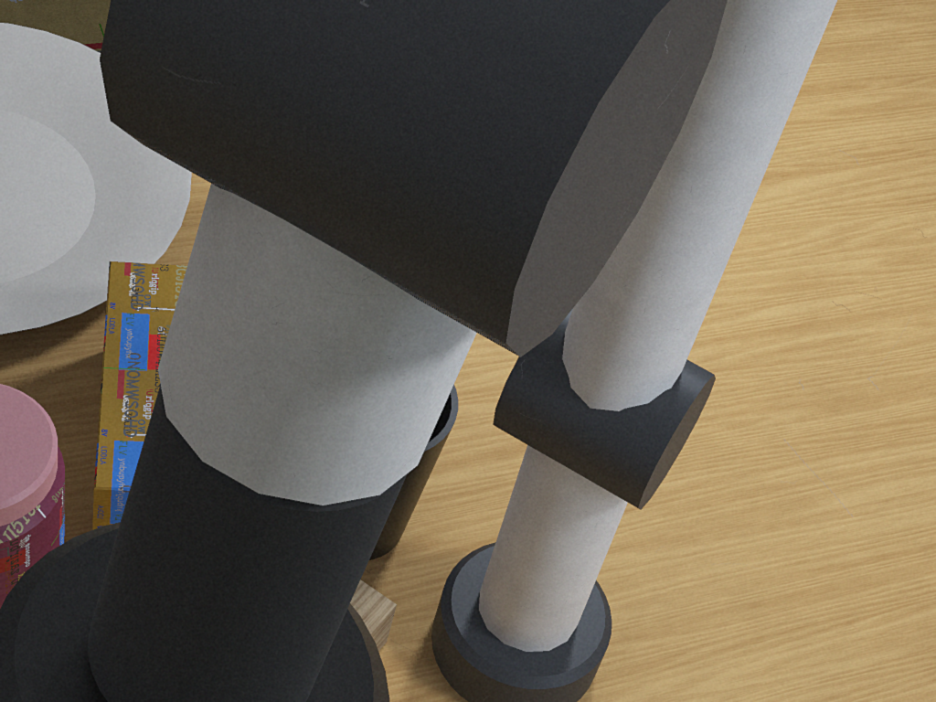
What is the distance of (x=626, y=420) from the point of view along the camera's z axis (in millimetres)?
665

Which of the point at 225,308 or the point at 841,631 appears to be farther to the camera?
the point at 841,631

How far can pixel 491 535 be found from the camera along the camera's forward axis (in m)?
0.872

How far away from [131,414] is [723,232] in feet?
1.024

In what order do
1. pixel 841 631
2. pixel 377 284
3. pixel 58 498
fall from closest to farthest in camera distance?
pixel 377 284
pixel 58 498
pixel 841 631

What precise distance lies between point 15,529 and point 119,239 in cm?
27.7

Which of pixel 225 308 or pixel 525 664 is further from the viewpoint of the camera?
pixel 525 664

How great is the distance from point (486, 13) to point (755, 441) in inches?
29.16

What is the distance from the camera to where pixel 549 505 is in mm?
716

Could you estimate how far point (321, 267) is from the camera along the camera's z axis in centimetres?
25.0

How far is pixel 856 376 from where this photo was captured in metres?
0.984

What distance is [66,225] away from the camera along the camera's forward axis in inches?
37.38

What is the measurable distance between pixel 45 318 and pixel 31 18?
1601 mm

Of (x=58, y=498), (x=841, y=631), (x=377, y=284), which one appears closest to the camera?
(x=377, y=284)

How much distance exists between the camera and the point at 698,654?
2.783 ft

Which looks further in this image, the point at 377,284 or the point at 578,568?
the point at 578,568

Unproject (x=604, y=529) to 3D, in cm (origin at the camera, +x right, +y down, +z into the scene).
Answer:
(5.5, 7.2, 72.9)

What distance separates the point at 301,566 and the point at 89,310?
0.649 meters

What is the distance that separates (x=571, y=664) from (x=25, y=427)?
259 millimetres

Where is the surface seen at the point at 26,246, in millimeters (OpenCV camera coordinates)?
(-228, -54, 935)

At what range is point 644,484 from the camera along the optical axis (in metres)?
0.669

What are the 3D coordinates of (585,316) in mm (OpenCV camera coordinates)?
(42, -12, 650)

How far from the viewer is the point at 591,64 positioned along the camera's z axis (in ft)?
0.712
